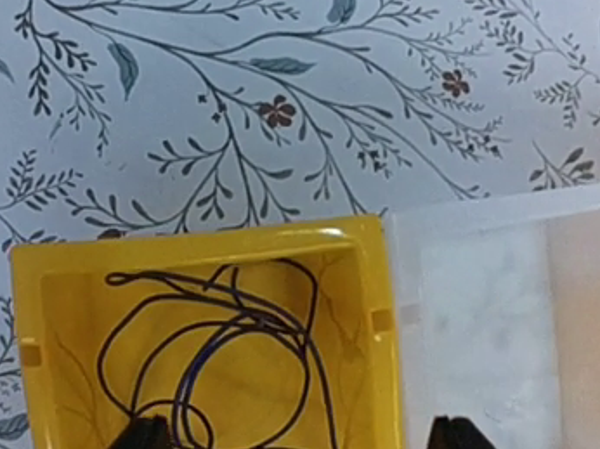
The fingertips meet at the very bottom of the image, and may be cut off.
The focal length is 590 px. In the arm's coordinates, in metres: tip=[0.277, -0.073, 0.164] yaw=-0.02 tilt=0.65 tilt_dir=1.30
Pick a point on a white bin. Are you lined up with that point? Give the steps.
White bin: pixel (514, 328)
Going straight down, the gripper lands at: (236, 331)
Gap right in the picture ≈ 0.134 m
Gap up in the picture ≈ -0.006 m
Picture right, in the arm's axes = (cos(yaw), sin(yaw)) = (cos(-0.02), sin(-0.02)) = (1.000, -0.020)
Picture up, in the arm's axes = (-sin(yaw), cos(yaw)) = (0.020, 1.000)
Move = gap right × picture right + gap up × picture up = 0.134 × (1.000, -0.020) + (-0.006) × (0.020, 1.000) = (0.134, -0.009) m
Goal = tip + move = (0.277, -0.073) + (0.134, -0.009) = (0.411, -0.082) m
Length of the move = √(0.134² + (-0.009)²) = 0.134 m
Lined up (within 0.02 m)? 0.134 ≥ 0.02, so no
